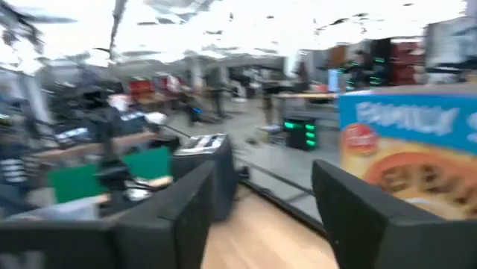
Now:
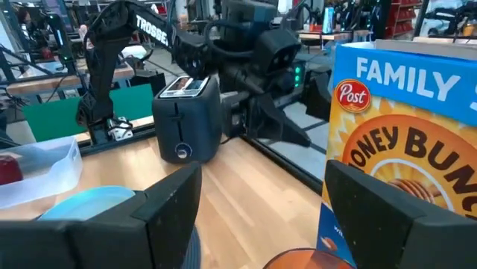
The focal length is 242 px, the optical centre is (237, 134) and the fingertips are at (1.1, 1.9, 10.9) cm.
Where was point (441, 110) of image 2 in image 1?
[445, 144]
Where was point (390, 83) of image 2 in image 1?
[392, 123]
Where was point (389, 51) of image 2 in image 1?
[387, 96]
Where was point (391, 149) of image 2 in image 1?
[405, 188]
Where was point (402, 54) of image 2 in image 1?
[398, 97]
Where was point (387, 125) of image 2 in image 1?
[398, 164]
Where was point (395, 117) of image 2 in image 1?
[403, 156]
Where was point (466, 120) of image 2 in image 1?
[470, 151]
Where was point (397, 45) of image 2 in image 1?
[395, 90]
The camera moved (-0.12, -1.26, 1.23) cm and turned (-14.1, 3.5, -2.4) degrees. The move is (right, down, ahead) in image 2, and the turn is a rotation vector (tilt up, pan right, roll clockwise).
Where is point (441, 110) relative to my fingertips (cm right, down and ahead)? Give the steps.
In image 1: (445, 144)
Lens distortion: small
With the camera's turn undone = (445, 144) rotated by (14.1, -3.5, 2.4) degrees = (424, 93)
Shift in x = 424 - 441 = -17 px
Pixels from centre = 424 - 237 = 187 px
Depth = (focal length * move right - pixels from centre * move ahead) / shift = (242 * (-0.12) - 187 * 1.23) / (-17) = (-29.04 - 230.01) / (-17) = -259.05 / (-17) = 15.2 cm
Right of the camera: about 13.0 cm
Down from the camera: about -1.5 cm
Offset = (right, down, depth) - fingertips = (13.0, -1.5, 15.2) - (1.1, 1.9, 10.9) = (11.9, -3.4, 4.3) cm
Between the fingers? no
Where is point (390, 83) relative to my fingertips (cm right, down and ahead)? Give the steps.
In image 1: (392, 123)
Lens distortion: small, but the shift is too small to rely on once the turn is undone
Estimated depth: about 17.9 cm
Right of the camera = (x - centre x) * depth / focal length = (390 - 237) * 17.9 / 242 = 11.3 cm
Down from the camera = (y - centre y) * depth / focal length = (83 - 134) * 17.9 / 242 = -3.8 cm
Offset = (right, down, depth) - fingertips = (11.3, -3.8, 17.9) - (1.1, 1.9, 10.9) = (10.2, -5.7, 7.0) cm
Between the fingers? no
